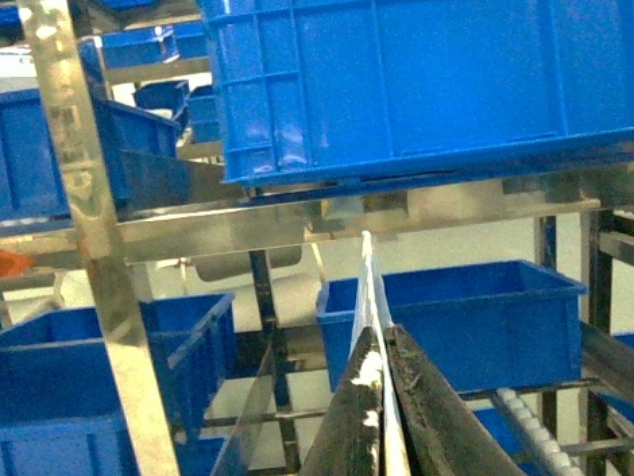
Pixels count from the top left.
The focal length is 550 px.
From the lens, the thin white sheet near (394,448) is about 8.0 centimeters away.
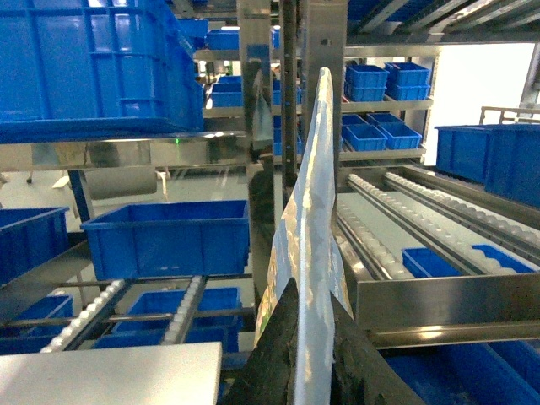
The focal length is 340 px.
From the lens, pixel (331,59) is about 43.4 centimeters away.
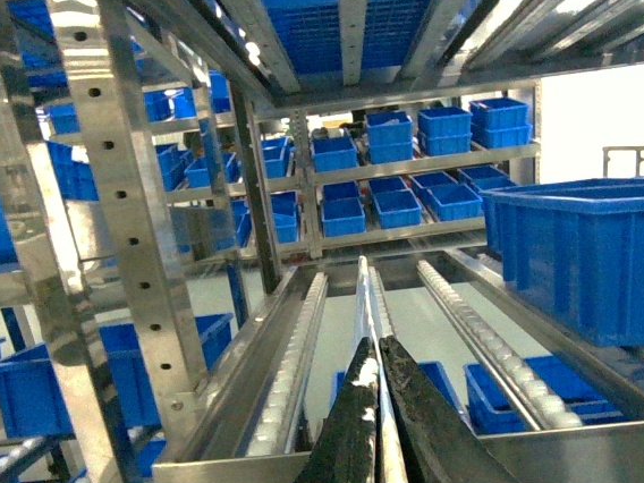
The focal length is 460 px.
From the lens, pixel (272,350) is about 80.2 centimeters away.
